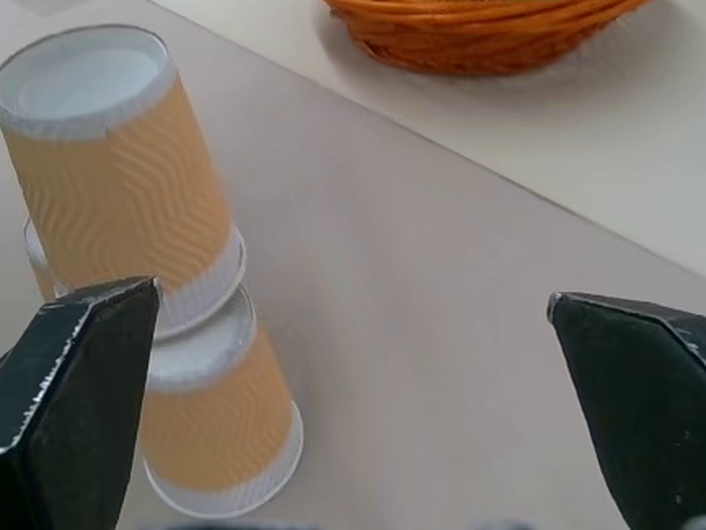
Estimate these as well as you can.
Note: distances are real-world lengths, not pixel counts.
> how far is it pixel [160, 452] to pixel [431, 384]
12.3 cm.
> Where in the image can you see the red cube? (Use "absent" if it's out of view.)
absent
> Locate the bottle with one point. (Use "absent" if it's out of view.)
absent
